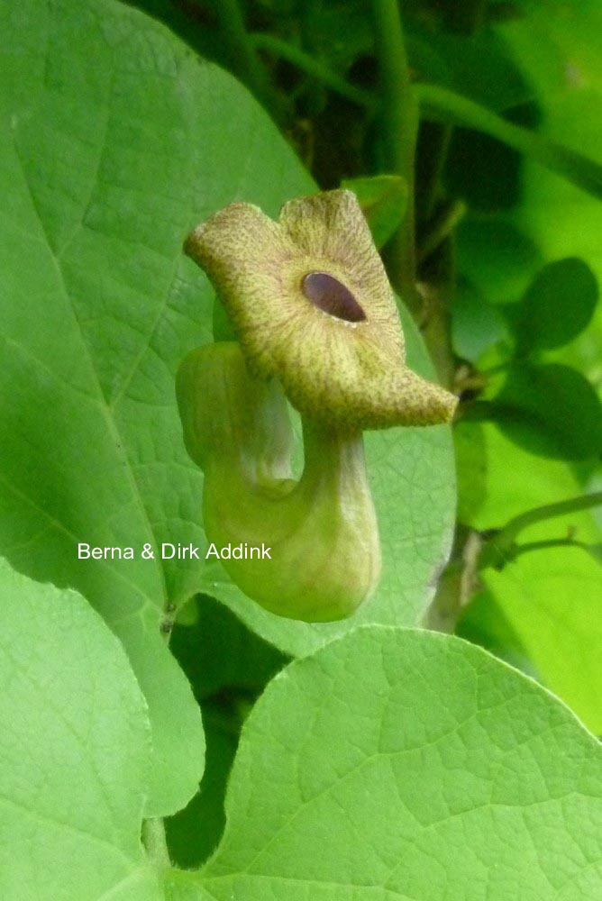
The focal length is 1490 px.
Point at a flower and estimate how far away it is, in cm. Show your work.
Pixel: (317, 312)
Edges: (231, 204), (406, 423)
Size in the image = sqrt((406 - 231)**2 + (423 - 204)**2) = 280 px
Physical size ~ 2.7 cm
Depth = focal length * physical size / size in the image = 1490 * 2.7 / 280 = 14.4 cm
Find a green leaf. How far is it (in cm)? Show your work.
Pixel: (401, 529)
Edges: (301, 653), (447, 426)
Size in the image = sqrt((447 - 301)**2 + (653 - 426)**2) = 270 px
Physical size ~ 3.4 cm
Depth = focal length * physical size / size in the image = 1490 * 3.4 / 270 = 18.8 cm
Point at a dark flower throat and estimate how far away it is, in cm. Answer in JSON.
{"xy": [332, 296], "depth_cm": 14.8}
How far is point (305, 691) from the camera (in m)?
0.156
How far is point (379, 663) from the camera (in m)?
0.156
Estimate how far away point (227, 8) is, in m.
0.197
